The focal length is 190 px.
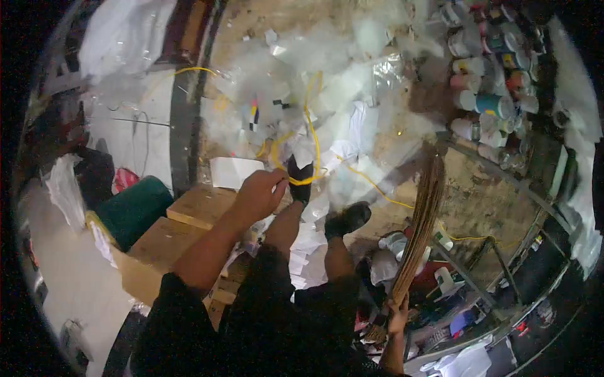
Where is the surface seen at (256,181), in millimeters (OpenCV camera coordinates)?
(-110, -10, 364)

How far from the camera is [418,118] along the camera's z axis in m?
0.818

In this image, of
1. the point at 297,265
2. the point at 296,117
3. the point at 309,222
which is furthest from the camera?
the point at 297,265

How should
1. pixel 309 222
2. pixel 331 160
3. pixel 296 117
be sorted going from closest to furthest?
1. pixel 296 117
2. pixel 331 160
3. pixel 309 222

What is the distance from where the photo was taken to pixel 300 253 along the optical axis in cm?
122.3

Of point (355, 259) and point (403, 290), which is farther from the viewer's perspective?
point (355, 259)

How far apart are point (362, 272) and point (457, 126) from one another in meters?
1.020

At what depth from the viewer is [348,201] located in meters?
1.013

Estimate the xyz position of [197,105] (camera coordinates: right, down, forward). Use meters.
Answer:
(-0.587, -0.409, 0.787)

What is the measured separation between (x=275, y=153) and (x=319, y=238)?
55.8cm

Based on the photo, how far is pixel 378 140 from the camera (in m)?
0.861

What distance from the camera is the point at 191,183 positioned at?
0.943 metres

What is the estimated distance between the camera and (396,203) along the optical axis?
100.2 centimetres

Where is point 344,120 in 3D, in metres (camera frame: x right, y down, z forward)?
(0.133, -0.287, 0.807)

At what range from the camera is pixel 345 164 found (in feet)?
2.986

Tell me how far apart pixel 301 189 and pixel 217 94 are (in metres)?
0.642

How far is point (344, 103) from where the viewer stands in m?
0.768

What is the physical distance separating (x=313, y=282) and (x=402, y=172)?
985 mm

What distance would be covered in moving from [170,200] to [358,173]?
3.762 ft

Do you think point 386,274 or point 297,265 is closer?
point 386,274

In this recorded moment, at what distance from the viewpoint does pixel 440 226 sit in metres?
1.044

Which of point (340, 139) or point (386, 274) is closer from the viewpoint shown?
point (340, 139)

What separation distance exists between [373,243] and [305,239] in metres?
0.419
